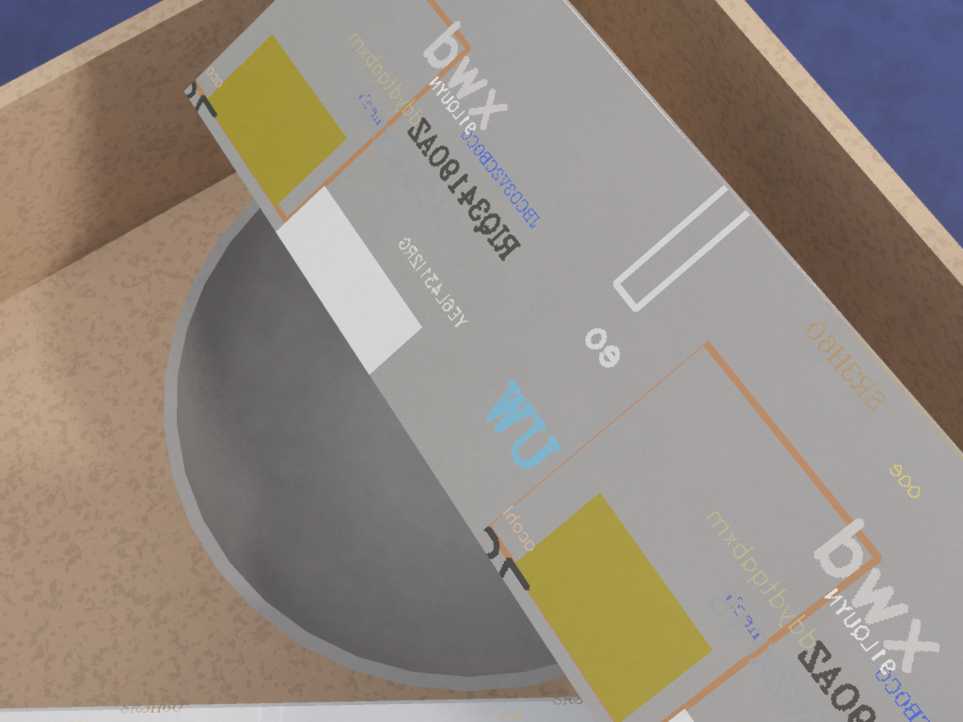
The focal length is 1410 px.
depth from camera for the spot at (902, 328)
Say it as you would aloud. three hundred thirty-five millimetres
Depth check: which is nearer the camera, the spot at (956, 623) or the spot at (228, 395)? the spot at (956, 623)
What's the spatial distance between the spot at (257, 8) and the spot at (228, 395)? Say it as you would aloud. ninety-eight millimetres
